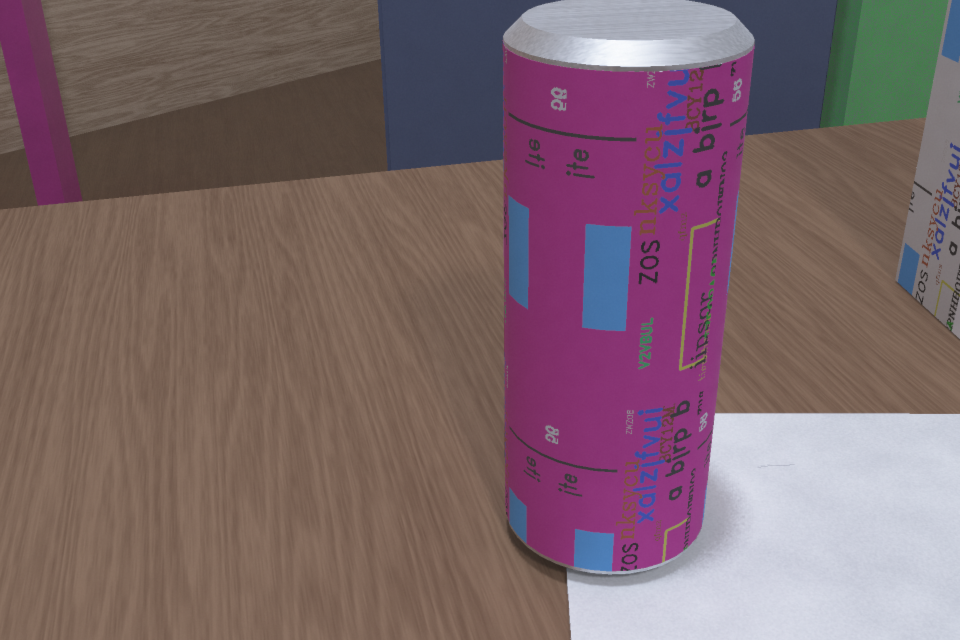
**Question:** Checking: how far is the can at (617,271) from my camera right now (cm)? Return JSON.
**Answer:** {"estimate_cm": 21.8}

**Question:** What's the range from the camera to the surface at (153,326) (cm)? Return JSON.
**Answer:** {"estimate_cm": 38.9}

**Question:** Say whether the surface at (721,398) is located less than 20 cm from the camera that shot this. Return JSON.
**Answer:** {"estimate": false}

